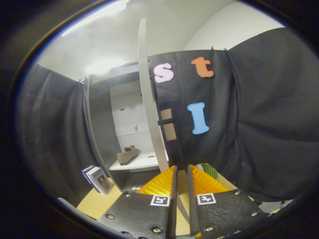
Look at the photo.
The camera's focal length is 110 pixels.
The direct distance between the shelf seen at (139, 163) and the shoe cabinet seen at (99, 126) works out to 0.330 metres.
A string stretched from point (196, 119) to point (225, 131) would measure 0.317 metres.
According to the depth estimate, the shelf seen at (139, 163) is 0.527 metres from the camera.
